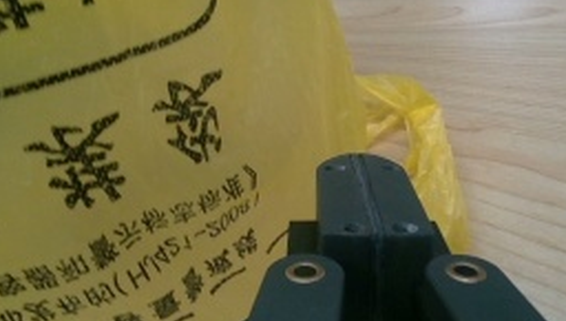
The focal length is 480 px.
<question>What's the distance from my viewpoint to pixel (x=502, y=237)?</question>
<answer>15.6cm</answer>
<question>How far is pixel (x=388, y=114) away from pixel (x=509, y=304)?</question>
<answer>16.3cm</answer>
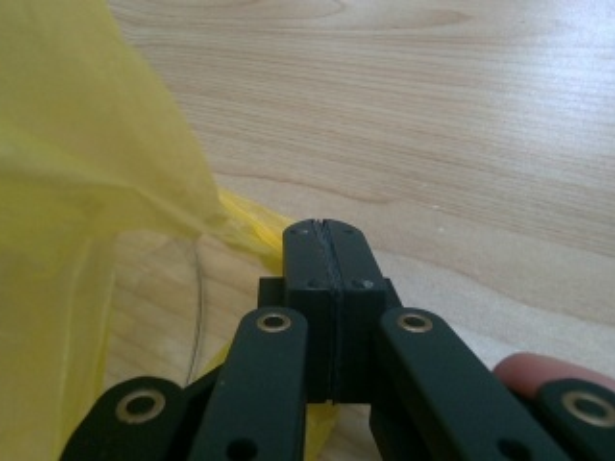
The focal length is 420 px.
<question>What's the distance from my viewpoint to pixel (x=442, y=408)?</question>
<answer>5.3cm</answer>
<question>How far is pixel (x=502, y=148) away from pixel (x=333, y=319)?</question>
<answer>8.8cm</answer>
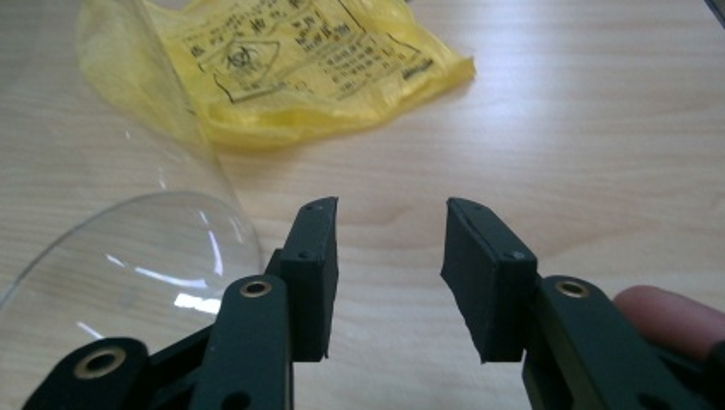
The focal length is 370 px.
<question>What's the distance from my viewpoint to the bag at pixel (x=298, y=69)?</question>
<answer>28.9cm</answer>
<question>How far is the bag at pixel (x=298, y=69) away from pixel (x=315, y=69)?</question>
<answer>1.4cm</answer>
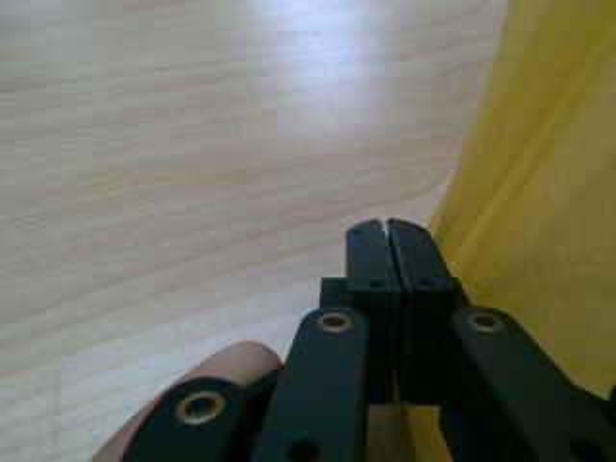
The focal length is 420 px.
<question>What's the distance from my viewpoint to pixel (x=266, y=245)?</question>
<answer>12.6cm</answer>
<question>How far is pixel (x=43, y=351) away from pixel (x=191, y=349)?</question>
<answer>3.8cm</answer>
